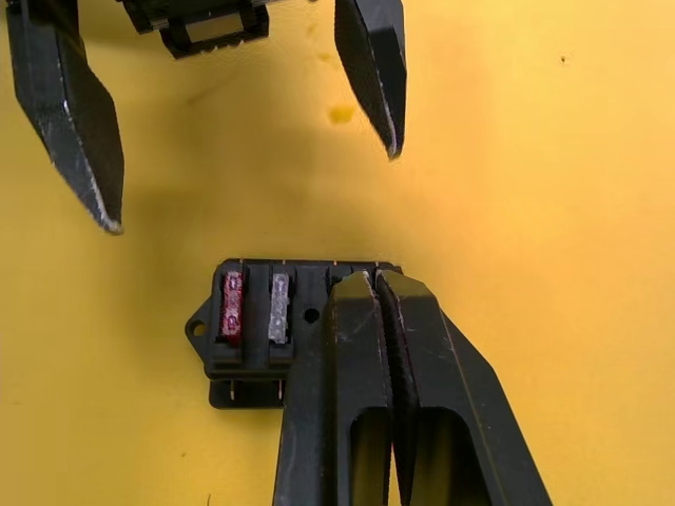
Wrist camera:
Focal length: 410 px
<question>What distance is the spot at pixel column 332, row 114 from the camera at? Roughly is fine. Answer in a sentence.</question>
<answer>The spot at pixel column 332, row 114 lies at roughly 179mm from the camera.</answer>
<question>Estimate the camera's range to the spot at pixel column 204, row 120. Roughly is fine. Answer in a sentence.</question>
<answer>The spot at pixel column 204, row 120 is at a depth of 165mm.</answer>
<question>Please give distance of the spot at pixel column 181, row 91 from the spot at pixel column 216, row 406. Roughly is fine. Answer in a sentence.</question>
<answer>The distance from the spot at pixel column 181, row 91 to the spot at pixel column 216, row 406 is 121mm.</answer>
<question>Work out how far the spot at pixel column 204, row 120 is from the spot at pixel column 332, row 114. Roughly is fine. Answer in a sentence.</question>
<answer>A straight line from the spot at pixel column 204, row 120 to the spot at pixel column 332, row 114 would be 54mm long.</answer>
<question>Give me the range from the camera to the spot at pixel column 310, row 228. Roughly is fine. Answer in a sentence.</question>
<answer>The depth of the spot at pixel column 310, row 228 is 159mm.</answer>
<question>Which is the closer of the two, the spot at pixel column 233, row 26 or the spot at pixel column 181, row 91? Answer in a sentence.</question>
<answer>Measured from the camera, the closer of the spot at pixel column 233, row 26 and the spot at pixel column 181, row 91 is the spot at pixel column 233, row 26.</answer>
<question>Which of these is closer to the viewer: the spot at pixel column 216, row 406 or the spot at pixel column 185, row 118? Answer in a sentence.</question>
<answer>Depth-wise, of the spot at pixel column 216, row 406 and the spot at pixel column 185, row 118, the nearer is the spot at pixel column 216, row 406.</answer>
